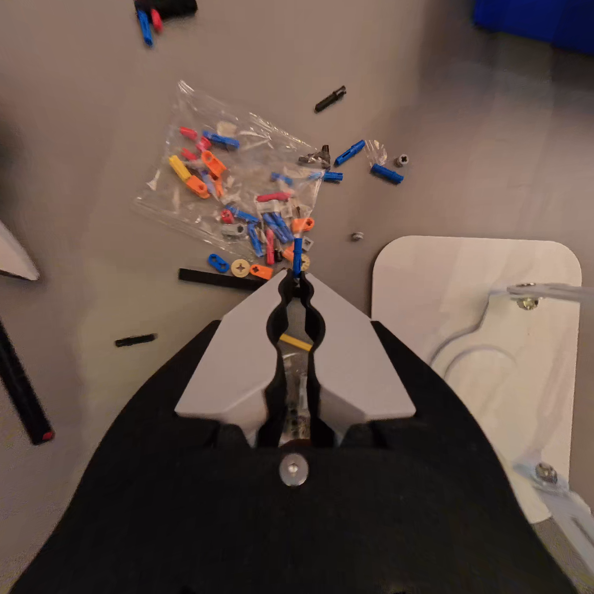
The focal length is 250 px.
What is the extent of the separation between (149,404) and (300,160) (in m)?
0.17

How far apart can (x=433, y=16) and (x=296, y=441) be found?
324 mm

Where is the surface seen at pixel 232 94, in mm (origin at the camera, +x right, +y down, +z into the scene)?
(-45, -141, 173)

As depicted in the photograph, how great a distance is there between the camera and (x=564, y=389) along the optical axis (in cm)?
19.9

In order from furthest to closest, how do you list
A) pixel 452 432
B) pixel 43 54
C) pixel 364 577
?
pixel 43 54 > pixel 452 432 > pixel 364 577

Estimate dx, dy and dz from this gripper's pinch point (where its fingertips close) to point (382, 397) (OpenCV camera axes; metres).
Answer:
(0.023, 0.042, -0.085)

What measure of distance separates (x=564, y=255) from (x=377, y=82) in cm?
19.4

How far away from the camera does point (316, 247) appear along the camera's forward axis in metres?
0.18

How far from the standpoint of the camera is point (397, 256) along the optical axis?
0.607ft

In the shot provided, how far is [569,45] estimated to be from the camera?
184mm

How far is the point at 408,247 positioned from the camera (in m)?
0.18

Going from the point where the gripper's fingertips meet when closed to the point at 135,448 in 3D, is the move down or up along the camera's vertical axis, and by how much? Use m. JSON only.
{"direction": "down", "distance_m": 0.049}

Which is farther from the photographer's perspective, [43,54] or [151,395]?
[43,54]

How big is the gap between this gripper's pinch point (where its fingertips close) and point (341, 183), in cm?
8.1

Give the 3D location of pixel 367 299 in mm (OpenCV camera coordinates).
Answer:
(53, 2, 188)

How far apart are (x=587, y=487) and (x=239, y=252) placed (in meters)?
0.34

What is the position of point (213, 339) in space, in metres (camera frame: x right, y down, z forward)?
(-0.029, 0.015, 0.086)

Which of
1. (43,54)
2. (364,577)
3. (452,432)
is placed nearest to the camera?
(364,577)

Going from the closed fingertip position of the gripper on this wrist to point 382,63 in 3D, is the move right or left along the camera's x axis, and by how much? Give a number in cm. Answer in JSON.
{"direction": "right", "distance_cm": 6.1}

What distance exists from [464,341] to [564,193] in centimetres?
14.3

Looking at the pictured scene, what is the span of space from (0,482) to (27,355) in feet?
0.30

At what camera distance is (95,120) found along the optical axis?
6.56 inches

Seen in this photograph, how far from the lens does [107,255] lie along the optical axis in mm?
171

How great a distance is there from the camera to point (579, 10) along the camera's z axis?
6.31 inches

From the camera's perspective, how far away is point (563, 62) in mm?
190

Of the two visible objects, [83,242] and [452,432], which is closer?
[452,432]
